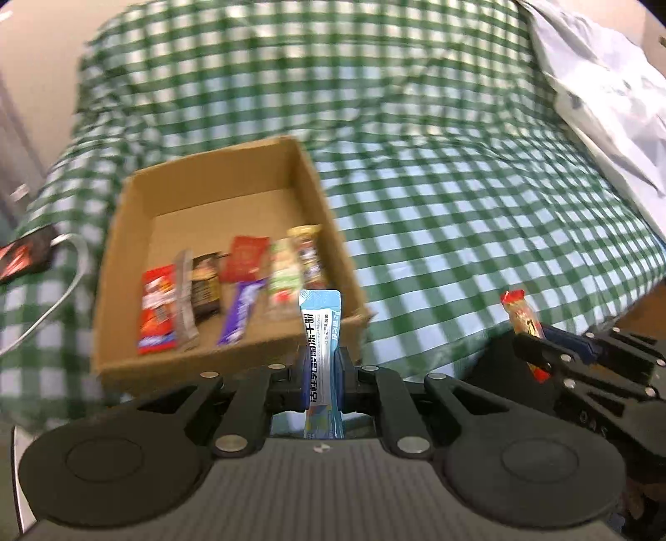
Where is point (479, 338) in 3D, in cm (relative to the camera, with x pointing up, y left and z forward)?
(-8.0, -20.6, 36.9)

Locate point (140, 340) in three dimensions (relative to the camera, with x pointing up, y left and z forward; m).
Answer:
(-0.079, 0.235, 0.343)

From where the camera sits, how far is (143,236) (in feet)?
1.403

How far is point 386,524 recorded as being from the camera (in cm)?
3.8

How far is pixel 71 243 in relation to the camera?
0.323m

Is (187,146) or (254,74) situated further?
(187,146)

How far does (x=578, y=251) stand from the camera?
43.9 cm

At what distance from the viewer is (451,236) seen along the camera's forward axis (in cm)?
48.4

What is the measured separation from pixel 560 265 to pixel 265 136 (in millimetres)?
659

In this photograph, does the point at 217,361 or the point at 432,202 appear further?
the point at 432,202

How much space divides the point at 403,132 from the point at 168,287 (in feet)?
1.983

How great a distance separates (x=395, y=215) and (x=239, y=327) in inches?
12.85

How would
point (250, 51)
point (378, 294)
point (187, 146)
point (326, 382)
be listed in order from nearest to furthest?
point (326, 382) → point (378, 294) → point (250, 51) → point (187, 146)

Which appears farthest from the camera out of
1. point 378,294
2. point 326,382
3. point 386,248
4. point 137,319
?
point 386,248

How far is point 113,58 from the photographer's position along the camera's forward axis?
43.2cm

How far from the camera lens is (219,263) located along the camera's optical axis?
0.427 metres

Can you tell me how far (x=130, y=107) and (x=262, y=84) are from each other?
31.1cm

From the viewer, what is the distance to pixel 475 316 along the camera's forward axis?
0.387m

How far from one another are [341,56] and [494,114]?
44.9 cm

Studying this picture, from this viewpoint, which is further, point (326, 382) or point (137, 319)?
point (137, 319)

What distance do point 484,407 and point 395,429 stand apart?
3.2 cm

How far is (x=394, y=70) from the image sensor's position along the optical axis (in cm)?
59.9

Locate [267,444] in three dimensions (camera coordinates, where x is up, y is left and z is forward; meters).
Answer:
(-0.036, 0.012, 0.059)
